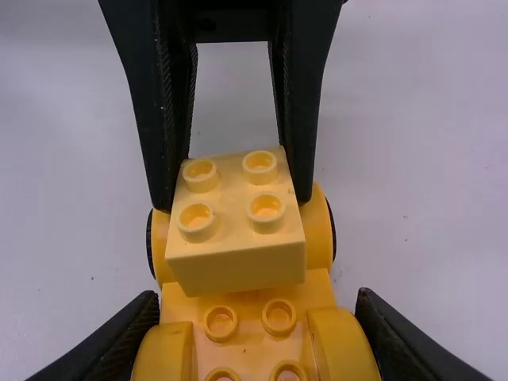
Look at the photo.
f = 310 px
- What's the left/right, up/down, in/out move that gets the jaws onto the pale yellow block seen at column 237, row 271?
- left 0.5 cm / up 2.1 cm / back 0.8 cm
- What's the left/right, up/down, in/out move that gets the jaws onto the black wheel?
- right 2.6 cm / up 1.5 cm / forward 1.8 cm
